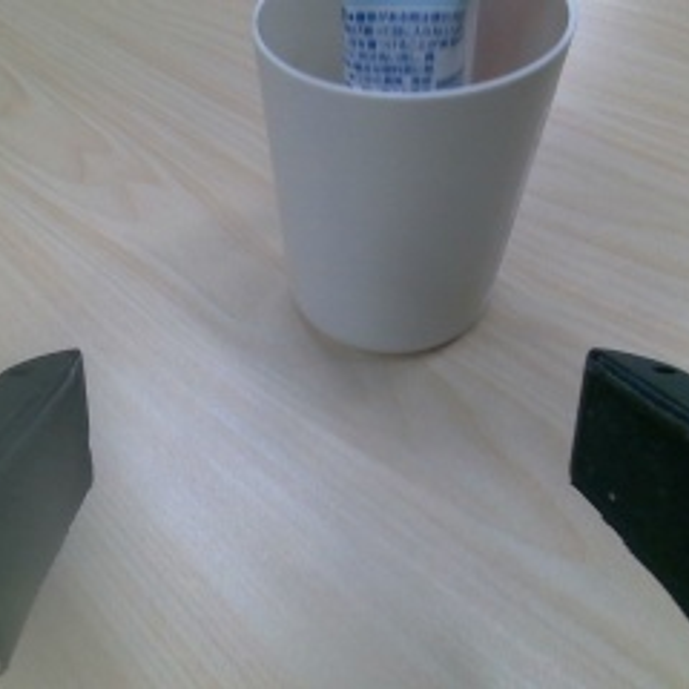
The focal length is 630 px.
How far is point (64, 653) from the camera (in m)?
0.16
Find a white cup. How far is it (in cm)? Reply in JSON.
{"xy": [400, 165], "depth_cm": 14.1}
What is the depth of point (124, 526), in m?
0.18
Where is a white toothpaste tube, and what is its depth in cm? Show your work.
Position in the image: (409, 35)
Endpoints: (345, 45), (469, 45)
Span in the image = 469 - 345 = 124 px
True span ~ 2.7 cm
Distance from the camera = focal length * true span / span in the image = 630 * 2.7 / 124 = 13.7 cm
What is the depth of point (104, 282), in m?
0.24
